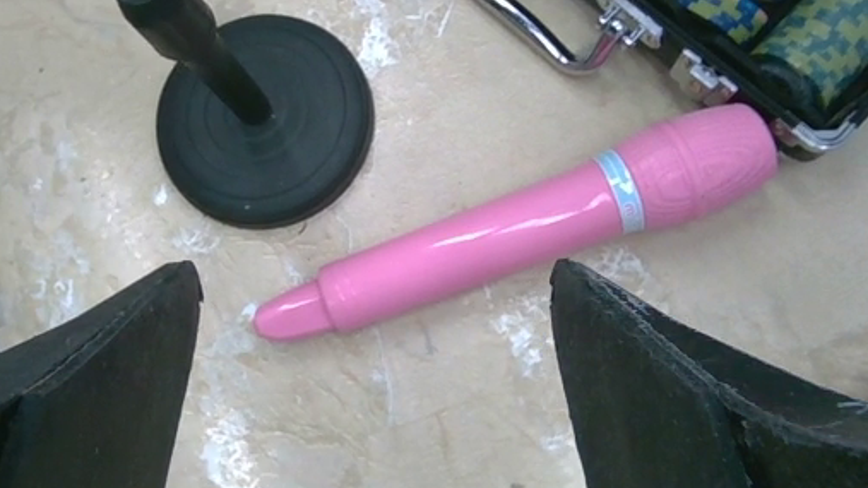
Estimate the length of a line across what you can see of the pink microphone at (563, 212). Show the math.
Actual size ≈ 23.4 cm
Opposite edges: (256, 325), (772, 137)
Size in pixels = √((772 - 256)² + (325 - 137)²) = 549 px
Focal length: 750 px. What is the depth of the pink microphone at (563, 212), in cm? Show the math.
Distance from the camera = focal length · actual size / size in pixels = 750 · 23.4 / 549 = 32.0 cm
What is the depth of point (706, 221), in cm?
33.9
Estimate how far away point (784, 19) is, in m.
0.32
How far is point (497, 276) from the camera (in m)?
0.32
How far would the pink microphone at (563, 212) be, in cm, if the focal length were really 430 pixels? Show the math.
Distance from the camera = focal length · actual size / size in pixels = 430 · 23.4 / 549 = 18.3 cm
